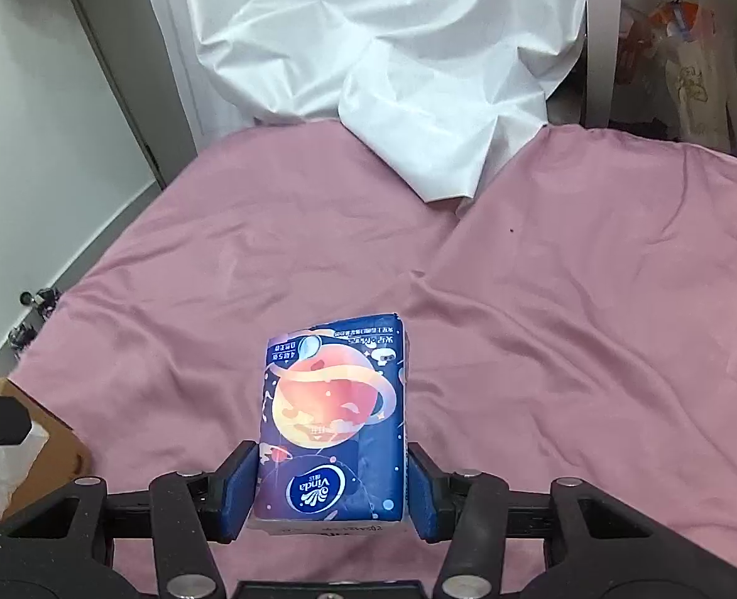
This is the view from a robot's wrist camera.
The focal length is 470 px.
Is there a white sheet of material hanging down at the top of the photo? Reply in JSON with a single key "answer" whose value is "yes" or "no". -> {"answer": "yes"}
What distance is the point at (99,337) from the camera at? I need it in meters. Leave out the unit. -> 0.343
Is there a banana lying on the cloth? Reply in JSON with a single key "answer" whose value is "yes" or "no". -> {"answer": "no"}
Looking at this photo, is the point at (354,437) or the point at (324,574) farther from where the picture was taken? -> point at (324,574)
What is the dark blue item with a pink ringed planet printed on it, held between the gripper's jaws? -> A pack of tissues
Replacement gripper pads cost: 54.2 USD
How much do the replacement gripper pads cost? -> The replacement gripper pads cost 54.2 USD.
